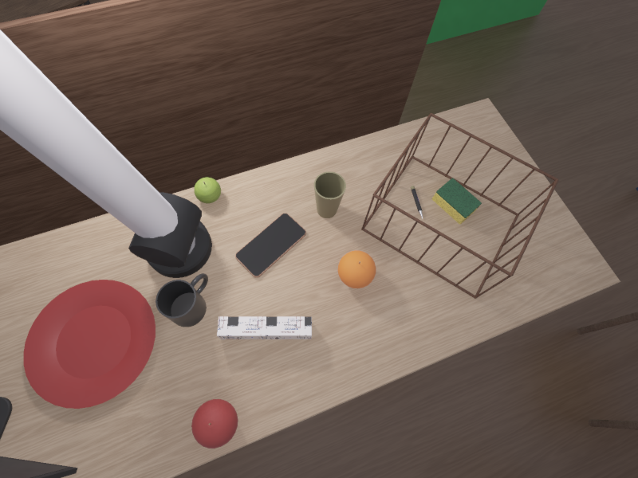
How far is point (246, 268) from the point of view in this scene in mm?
856

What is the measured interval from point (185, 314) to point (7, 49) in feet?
1.556

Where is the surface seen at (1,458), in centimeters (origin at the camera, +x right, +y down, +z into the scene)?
(-50.9, 35.2, 62.2)

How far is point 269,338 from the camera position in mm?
789

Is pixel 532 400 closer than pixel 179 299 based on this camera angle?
No

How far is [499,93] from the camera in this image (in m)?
2.319

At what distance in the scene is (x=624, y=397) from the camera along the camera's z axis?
5.450 feet

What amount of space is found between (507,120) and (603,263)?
158.2 cm

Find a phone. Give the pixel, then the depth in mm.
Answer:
(270,244), 880 mm

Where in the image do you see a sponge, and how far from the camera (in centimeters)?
(456, 201), 91.0 centimeters

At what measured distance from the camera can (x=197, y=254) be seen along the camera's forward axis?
83.6 cm

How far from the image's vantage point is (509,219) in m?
0.942

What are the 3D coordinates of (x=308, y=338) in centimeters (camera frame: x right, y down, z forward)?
(-2.2, 20.3, 79.3)

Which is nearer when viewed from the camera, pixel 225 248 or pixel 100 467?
pixel 100 467

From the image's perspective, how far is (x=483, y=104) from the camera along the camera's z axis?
1.084m

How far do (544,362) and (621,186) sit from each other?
3.641ft

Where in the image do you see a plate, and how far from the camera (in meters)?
[89, 343], 0.783 meters

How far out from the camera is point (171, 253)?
0.732 metres

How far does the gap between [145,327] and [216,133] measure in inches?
29.04

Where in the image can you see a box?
(264, 327)

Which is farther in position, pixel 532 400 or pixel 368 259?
pixel 532 400
